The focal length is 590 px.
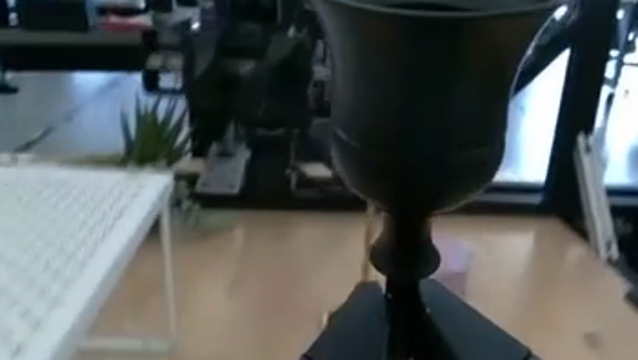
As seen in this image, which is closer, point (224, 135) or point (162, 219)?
point (162, 219)

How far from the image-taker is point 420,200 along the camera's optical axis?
0.089 m

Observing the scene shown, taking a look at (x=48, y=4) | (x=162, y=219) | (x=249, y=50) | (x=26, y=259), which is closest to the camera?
(x=26, y=259)

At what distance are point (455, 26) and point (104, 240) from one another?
26.4 cm

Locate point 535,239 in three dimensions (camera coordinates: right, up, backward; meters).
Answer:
(0.245, -0.067, -0.657)

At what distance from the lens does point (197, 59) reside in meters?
0.488

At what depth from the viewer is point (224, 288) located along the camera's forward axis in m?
0.525

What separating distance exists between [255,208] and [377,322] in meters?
0.619

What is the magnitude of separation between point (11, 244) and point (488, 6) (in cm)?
27.2

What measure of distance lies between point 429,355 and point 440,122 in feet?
0.109

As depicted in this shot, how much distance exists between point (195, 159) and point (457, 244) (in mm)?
341

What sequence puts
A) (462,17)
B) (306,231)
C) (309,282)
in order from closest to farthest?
(462,17) < (309,282) < (306,231)

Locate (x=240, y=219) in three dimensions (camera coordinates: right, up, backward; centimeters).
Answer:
(-8.8, -4.5, -67.0)

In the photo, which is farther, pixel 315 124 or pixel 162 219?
pixel 315 124

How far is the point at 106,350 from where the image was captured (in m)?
0.434

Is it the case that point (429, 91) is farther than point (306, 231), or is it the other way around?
point (306, 231)

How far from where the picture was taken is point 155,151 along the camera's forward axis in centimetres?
61.0

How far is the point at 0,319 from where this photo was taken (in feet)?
0.761

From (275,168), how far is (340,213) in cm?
9.5

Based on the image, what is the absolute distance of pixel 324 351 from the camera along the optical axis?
7.5 cm

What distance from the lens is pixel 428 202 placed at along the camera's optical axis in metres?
0.090

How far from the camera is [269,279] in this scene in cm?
54.6

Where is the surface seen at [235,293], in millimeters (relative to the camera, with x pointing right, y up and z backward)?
(-74, -100, -519)
